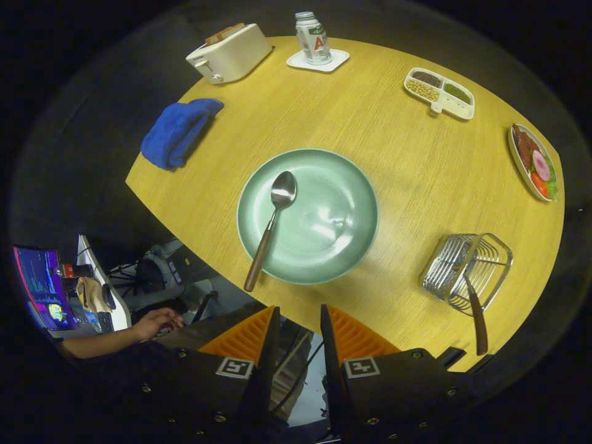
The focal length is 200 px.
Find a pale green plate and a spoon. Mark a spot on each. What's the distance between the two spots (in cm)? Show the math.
Pale green plate: at (337, 246), depth ≈ 28.3 cm
Spoon: at (271, 225), depth ≈ 29.0 cm
Offset across the image ≈ 10.2 cm
Depth offset = 29.0 - 28.3 = 0.7 cm
Total distance = √(offset across the image² + depth offset²) = √(10.2² + 0.7²) = 10.2 cm
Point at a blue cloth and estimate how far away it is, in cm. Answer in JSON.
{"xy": [177, 133], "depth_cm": 28.7}
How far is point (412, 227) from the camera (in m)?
0.267
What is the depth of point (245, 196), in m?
0.291
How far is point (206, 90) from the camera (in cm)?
37.7
